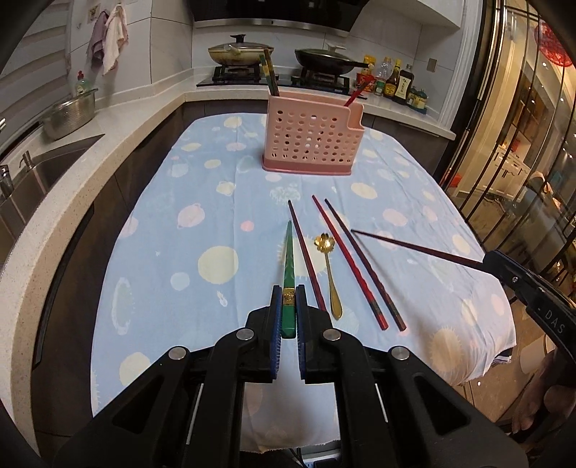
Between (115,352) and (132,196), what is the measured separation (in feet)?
1.331

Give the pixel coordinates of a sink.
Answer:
(47, 169)

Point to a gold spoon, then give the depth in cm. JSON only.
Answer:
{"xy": [329, 266], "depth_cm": 27.8}

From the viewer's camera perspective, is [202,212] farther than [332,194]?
No

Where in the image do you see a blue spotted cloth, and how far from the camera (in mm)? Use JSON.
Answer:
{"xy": [180, 252], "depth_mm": 259}

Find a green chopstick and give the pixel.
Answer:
(289, 259)

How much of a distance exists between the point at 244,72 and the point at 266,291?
3.450 ft

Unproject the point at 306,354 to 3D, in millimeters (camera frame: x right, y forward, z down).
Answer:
(6, 67, 41)

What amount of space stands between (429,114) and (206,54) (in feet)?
4.577

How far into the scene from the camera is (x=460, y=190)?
1.949m

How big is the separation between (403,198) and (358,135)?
0.159 m

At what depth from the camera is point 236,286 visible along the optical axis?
9.51 inches

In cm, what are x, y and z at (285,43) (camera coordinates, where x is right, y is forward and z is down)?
(-1.9, 94.5, -111.5)

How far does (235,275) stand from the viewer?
251 mm

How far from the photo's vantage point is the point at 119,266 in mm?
227

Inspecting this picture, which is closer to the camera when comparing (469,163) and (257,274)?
(257,274)

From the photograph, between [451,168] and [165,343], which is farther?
[451,168]

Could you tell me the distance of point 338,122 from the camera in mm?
343

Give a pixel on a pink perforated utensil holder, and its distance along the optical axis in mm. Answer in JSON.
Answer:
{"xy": [311, 137], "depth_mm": 363}

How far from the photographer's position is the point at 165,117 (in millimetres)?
542

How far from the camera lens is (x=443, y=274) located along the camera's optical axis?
289 millimetres

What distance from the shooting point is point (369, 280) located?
0.270m
